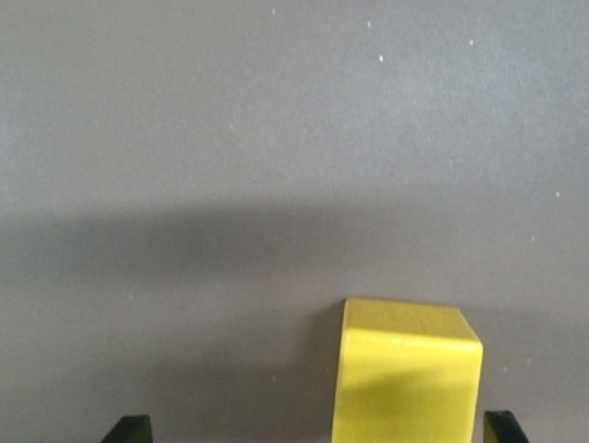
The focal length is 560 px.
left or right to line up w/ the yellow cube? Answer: Right
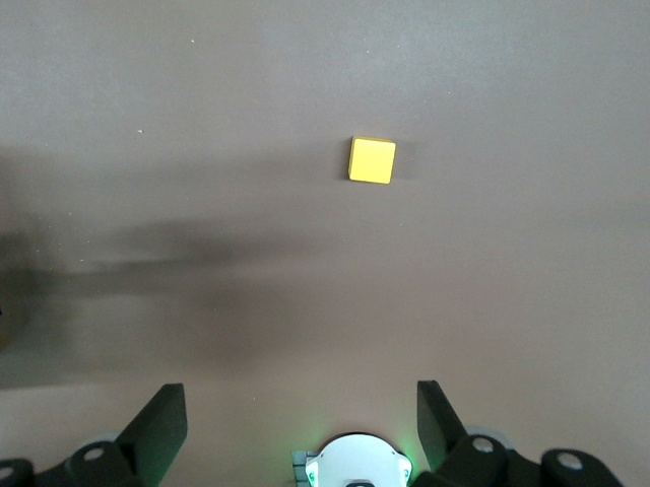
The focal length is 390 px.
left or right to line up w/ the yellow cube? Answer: Right
